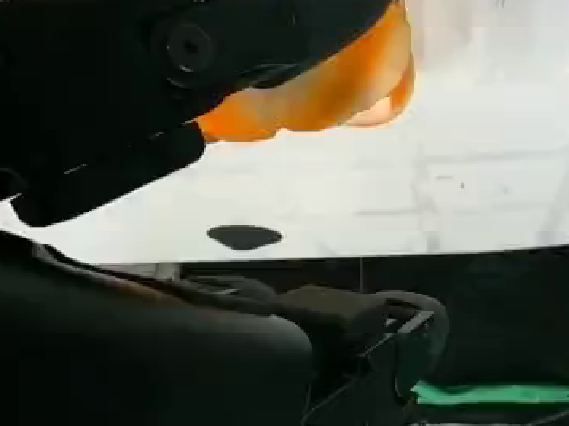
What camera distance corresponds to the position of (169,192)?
0.40 m

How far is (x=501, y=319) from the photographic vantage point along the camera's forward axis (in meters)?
0.81

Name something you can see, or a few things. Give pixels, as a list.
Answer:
- bread (322, 82)

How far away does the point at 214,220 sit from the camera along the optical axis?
453 mm

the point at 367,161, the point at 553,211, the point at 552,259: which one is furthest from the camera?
the point at 552,259

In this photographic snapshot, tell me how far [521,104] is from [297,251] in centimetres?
28.7

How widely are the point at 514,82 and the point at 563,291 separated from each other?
62.4cm

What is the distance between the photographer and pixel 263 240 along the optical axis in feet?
1.64

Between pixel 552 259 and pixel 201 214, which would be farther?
pixel 552 259

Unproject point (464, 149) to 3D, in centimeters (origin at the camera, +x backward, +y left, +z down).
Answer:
(-32.0, -9.4, -3.3)

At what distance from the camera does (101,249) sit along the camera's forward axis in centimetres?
54.4

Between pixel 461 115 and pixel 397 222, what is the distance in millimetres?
171

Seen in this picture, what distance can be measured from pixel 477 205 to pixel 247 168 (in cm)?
15.7

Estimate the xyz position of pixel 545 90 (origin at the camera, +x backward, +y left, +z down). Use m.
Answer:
(-0.258, -0.112, -0.052)

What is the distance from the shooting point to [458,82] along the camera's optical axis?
0.839 feet

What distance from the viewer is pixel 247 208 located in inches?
16.67

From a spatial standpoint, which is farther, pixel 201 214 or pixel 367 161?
pixel 201 214

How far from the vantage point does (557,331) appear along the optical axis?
787 mm
